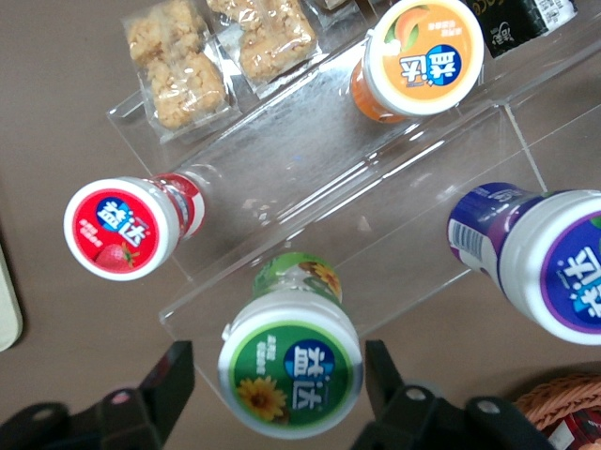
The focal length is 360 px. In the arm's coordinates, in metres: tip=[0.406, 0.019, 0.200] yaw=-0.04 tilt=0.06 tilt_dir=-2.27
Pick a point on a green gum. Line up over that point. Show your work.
Green gum: pixel (292, 372)
Going straight down, the gripper lands at: (281, 349)
Gap right in the picture ≈ 0.007 m
Gap up in the picture ≈ 0.004 m
Picture right, in the arm's axes = (cos(yaw), sin(yaw)) = (cos(-0.04), sin(-0.04)) = (0.999, -0.040)
Picture up, in the arm's axes = (-sin(yaw), cos(yaw)) = (0.040, 0.999)
Move = gap right * picture right + gap up * picture up = 0.007 * (0.999, -0.040) + 0.004 * (0.040, 0.999) = (0.007, 0.004) m
Goal = tip + move = (0.406, 0.019) + (0.007, 0.004) = (0.413, 0.023) m
Length of the move = sqrt(0.007^2 + 0.004^2) = 0.008 m
Lined up before the move (within 0.02 m)? 0.008 < 0.02, so yes
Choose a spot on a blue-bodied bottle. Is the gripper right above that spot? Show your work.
Blue-bodied bottle: pixel (541, 258)
Going straight down, the gripper lands at: (281, 349)
Gap right in the picture ≈ 0.093 m
Gap up in the picture ≈ 0.045 m
Picture right, in the arm's axes = (cos(yaw), sin(yaw)) = (cos(-0.04), sin(-0.04)) = (0.999, -0.040)
Picture up, in the arm's axes = (-sin(yaw), cos(yaw)) = (0.040, 0.999)
Move = gap right * picture right + gap up * picture up = 0.093 * (0.999, -0.040) + 0.045 * (0.040, 0.999) = (0.095, 0.041) m
Goal = tip + move = (0.406, 0.019) + (0.095, 0.041) = (0.501, 0.060) m
Length of the move = sqrt(0.095^2 + 0.041^2) = 0.103 m
Lined up (within 0.02 m)? 0.103 >= 0.02, so no
